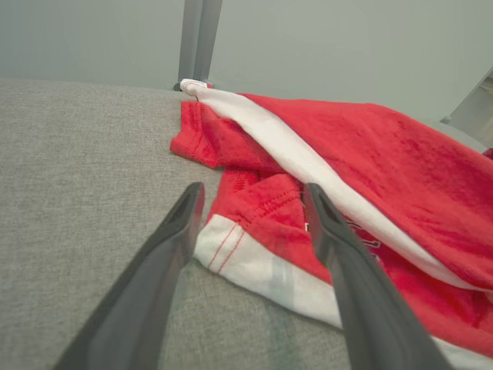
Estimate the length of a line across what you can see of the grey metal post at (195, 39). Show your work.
Physical span ≈ 6.9 cm
Opposite edges: (181, 38), (214, 42)
Span in pixels = √((214 − 181)² + (42 − 38)²) = 33 px
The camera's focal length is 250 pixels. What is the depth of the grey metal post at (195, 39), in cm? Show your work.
Depth = focal length × physical span / span in pixels = 250 × 6.9 / 33 = 52.3 cm
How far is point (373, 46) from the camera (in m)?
0.644
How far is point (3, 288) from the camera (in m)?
0.095
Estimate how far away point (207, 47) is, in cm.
52.6
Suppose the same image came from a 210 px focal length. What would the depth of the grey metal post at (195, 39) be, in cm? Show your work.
Depth = focal length × physical span / span in pixels = 210 × 6.9 / 33 = 43.9 cm
